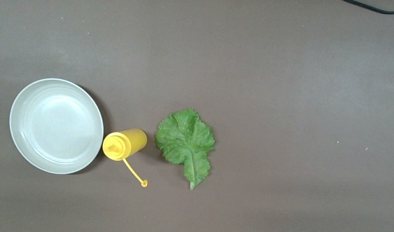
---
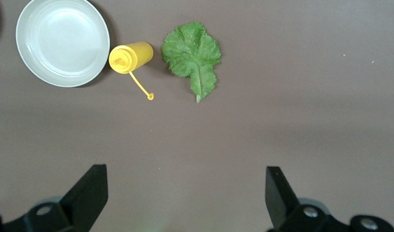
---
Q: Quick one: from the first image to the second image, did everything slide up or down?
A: up
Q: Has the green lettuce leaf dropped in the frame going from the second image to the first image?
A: yes
